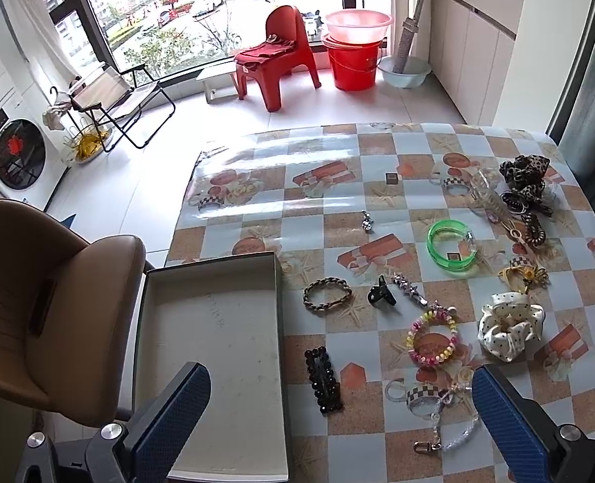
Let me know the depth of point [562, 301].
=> 33.3 cm or so.
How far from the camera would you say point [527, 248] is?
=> Its depth is about 39.2 cm.
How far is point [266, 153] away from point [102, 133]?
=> ~218.5 cm
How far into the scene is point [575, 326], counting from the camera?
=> The camera is 30.5 cm from point [575, 326].
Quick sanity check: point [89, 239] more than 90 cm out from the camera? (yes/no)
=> Yes.
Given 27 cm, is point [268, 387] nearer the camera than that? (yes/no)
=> No.
